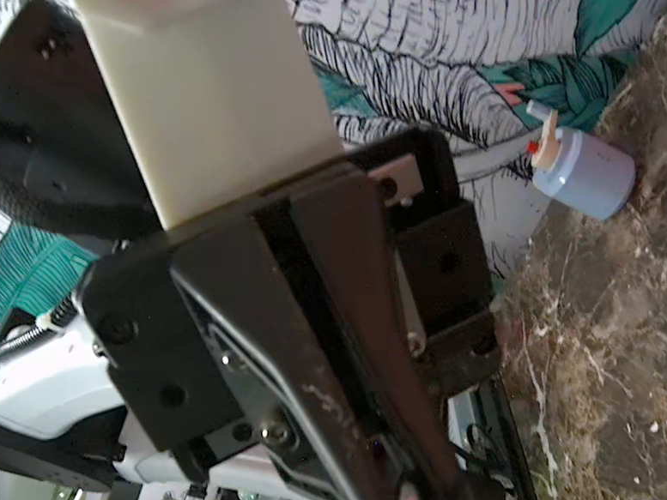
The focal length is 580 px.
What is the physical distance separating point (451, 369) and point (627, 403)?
311mm

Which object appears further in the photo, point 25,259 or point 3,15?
point 25,259

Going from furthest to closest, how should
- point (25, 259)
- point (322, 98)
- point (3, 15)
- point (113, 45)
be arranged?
point (25, 259)
point (3, 15)
point (322, 98)
point (113, 45)

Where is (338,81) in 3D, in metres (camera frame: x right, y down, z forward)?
(0.011, -0.159, 0.652)

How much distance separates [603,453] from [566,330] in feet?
0.441

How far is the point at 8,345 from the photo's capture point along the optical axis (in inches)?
16.78

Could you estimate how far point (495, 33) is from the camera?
2.047 feet

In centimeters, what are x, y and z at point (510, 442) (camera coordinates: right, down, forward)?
(17.2, 17.6, 52.4)

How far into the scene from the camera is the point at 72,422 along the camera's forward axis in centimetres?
39.8

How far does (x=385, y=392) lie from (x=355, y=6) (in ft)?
1.907

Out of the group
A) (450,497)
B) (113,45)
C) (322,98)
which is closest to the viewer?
(450,497)

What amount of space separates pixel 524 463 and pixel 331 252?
45.6 cm

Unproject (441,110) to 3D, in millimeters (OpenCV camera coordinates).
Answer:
(123, -137, 658)

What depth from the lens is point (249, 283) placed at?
0.119 m

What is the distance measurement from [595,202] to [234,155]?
1.379 feet

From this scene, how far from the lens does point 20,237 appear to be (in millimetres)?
749

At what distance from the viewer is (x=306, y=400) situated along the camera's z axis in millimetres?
94

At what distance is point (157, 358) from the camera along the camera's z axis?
148 millimetres

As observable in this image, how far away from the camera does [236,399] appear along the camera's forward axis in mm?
145

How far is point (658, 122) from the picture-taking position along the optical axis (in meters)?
0.492

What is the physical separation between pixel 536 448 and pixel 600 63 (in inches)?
15.47

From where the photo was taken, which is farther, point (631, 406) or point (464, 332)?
point (631, 406)

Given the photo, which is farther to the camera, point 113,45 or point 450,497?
point 113,45
